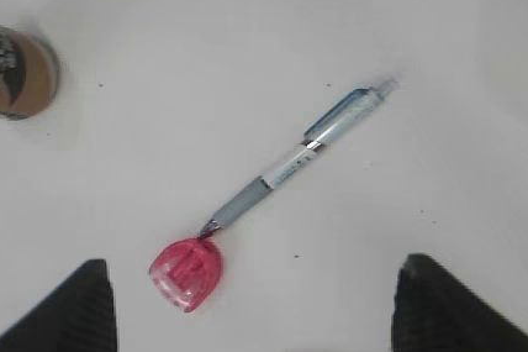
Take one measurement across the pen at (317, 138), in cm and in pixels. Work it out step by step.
Actual span ~ 14.5 cm
Endpoints: (199, 237), (385, 82)
Span in the image = sqrt((385 - 199)**2 + (237 - 82)**2) = 242 px
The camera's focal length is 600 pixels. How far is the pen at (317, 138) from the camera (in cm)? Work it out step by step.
Depth = focal length * actual span / span in the image = 600 * 14.5 / 242 = 36.0 cm
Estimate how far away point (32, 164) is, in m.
0.42
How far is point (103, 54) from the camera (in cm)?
40.3
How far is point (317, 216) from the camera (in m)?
0.36
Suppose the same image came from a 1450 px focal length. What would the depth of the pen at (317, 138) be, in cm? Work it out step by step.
Depth = focal length * actual span / span in the image = 1450 * 14.5 / 242 = 86.9 cm
